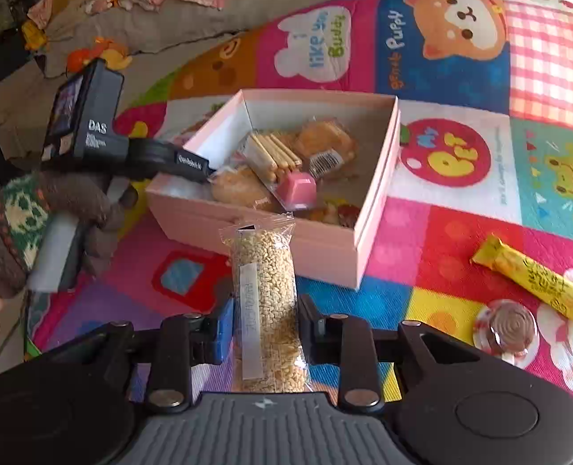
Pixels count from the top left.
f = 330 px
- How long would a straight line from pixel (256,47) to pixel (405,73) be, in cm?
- 25.0 centimeters
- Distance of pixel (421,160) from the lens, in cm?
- 34.9 centimeters
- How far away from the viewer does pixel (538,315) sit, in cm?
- 20.8 centimeters
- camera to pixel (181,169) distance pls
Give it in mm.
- 268 millimeters
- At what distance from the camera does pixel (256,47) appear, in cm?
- 49.6 centimeters
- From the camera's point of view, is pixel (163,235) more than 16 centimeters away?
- yes
